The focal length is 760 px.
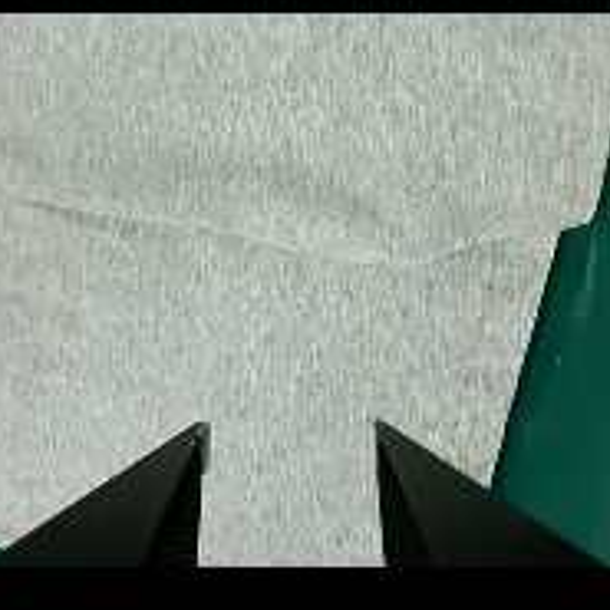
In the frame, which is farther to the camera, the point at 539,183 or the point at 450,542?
the point at 539,183

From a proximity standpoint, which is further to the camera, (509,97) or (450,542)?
(509,97)

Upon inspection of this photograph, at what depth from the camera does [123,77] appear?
348 millimetres

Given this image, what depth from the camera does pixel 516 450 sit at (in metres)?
0.346

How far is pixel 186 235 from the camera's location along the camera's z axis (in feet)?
1.172

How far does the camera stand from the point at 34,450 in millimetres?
402

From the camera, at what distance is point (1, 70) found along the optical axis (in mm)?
361

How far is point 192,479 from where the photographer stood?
0.486 feet

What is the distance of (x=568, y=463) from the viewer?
34.2 cm

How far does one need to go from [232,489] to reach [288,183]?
0.513 ft

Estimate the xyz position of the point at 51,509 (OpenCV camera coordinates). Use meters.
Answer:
(-0.141, 0.114, 0.408)

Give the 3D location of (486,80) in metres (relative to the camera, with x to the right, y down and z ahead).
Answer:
(0.072, -0.090, 0.313)

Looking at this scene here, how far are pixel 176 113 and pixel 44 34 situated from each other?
0.075 metres

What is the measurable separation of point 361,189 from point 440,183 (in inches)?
1.32

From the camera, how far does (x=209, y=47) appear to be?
33.7 centimetres

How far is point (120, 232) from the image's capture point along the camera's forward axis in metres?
0.364

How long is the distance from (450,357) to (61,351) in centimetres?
19.7

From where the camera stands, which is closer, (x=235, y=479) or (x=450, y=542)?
(x=450, y=542)

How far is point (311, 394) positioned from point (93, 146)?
0.517ft

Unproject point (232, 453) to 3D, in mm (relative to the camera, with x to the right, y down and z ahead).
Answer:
(-36, 75, 376)

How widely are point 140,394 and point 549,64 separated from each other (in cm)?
23.8
